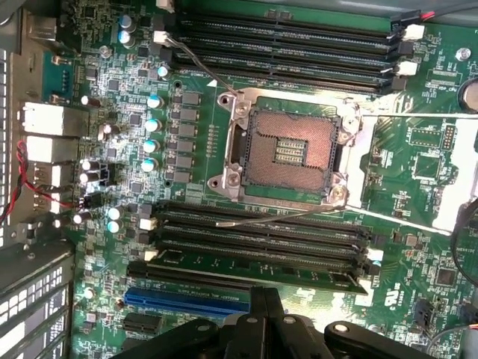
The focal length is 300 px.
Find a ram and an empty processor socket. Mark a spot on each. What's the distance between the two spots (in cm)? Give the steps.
Ram: at (254, 271), depth ≈ 18.9 cm
Empty processor socket: at (287, 148), depth ≈ 19.7 cm
Offset across the image ≈ 8.3 cm
Depth offset = 19.7 − 18.9 = 0.8 cm
Straight-line distance = √(offset across the image² + depth offset²) = √(8.3² + 0.8²) = 8.3 cm
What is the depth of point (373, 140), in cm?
18.4
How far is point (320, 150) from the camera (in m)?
0.195
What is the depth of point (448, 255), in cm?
20.3
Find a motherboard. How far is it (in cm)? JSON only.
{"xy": [418, 149], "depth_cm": 19.5}
